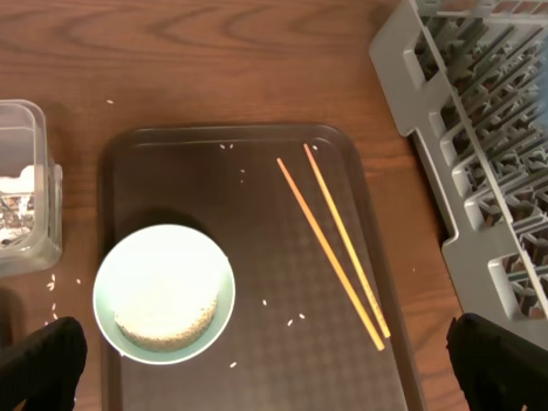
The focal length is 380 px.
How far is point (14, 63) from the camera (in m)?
0.43
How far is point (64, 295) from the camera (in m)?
0.35
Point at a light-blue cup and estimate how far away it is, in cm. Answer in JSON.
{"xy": [168, 246], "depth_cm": 36.1}
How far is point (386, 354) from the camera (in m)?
0.40
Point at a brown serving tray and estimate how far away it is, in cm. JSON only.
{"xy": [193, 177], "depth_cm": 42.4}
